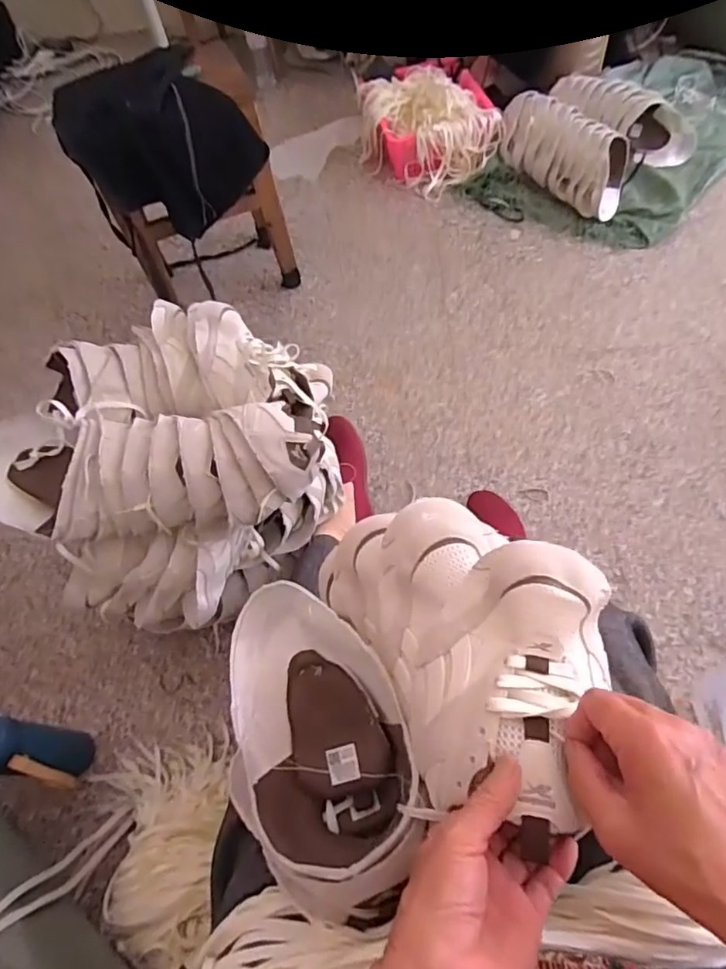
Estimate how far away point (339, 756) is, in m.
0.389
